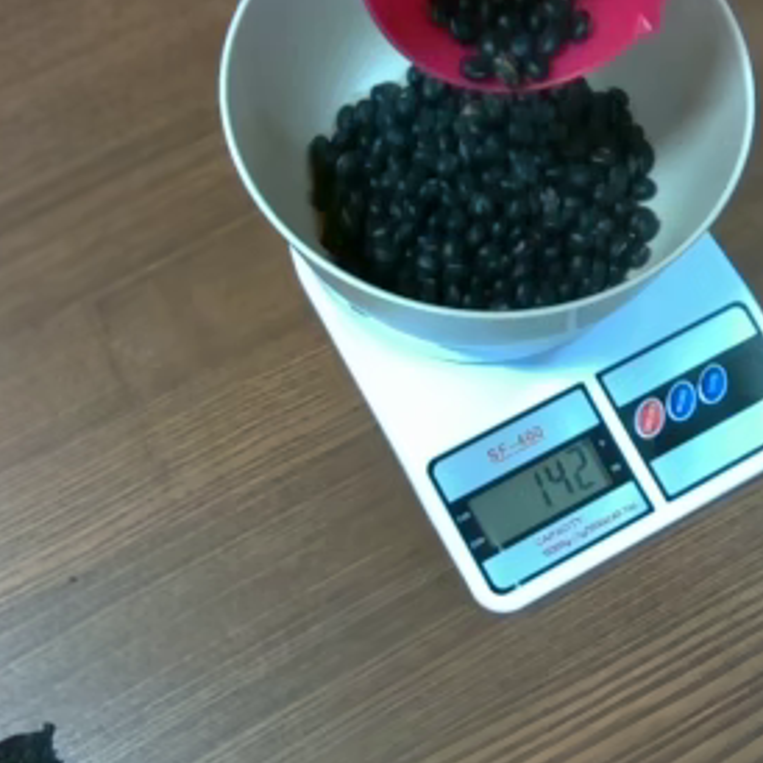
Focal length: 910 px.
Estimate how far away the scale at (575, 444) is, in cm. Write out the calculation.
Physical span ≈ 14.9 cm
Edges: (390, 441), (726, 259)
Span in the image = sqrt((726 - 390)^2 + (441 - 259)^2) = 382 px
Depth = focal length * physical span / span in the image = 910 * 14.9 / 382 = 35.5 cm
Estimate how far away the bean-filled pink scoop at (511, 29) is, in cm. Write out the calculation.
Physical span ≈ 7.5 cm
Edges: (380, 29), (655, 29)
Span in the image = 655 - 380 = 275 px
Depth = focal length * physical span / span in the image = 910 * 7.5 / 275 = 24.8 cm
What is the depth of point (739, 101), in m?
0.288
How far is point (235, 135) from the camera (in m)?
0.271
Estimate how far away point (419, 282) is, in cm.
31.9
